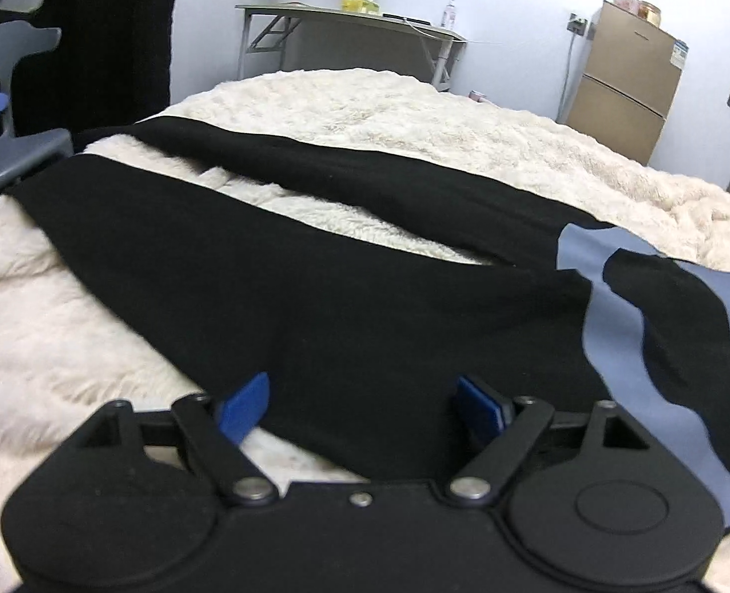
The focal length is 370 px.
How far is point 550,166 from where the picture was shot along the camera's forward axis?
520 millimetres

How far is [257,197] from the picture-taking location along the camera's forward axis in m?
0.285

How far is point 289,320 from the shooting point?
19.1 centimetres

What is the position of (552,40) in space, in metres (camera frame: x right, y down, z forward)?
(0.863, -1.181, 1.237)

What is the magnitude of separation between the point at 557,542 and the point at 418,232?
0.805ft

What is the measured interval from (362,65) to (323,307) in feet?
6.013

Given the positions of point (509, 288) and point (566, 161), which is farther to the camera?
point (566, 161)

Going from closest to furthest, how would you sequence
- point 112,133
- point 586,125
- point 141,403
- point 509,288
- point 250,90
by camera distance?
1. point 141,403
2. point 509,288
3. point 112,133
4. point 250,90
5. point 586,125

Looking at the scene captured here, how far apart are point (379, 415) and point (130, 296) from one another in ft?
0.498

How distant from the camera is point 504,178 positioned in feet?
1.408

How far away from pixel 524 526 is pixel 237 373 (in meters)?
0.144

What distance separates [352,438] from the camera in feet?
0.477

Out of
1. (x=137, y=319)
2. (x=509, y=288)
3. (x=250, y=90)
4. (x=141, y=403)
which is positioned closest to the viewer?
(x=141, y=403)

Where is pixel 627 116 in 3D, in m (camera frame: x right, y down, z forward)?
(0.975, -0.668, 0.996)

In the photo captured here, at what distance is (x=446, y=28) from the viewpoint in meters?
1.333

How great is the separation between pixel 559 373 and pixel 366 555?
0.172 m

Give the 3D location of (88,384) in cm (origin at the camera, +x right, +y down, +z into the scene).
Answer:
(-12.9, 4.1, 13.4)

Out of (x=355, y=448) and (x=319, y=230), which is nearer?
(x=355, y=448)

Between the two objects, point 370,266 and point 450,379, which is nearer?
point 450,379

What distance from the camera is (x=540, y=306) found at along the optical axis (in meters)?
0.210

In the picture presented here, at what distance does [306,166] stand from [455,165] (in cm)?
21.2

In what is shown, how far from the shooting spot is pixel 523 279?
216 mm

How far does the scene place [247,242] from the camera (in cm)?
22.9
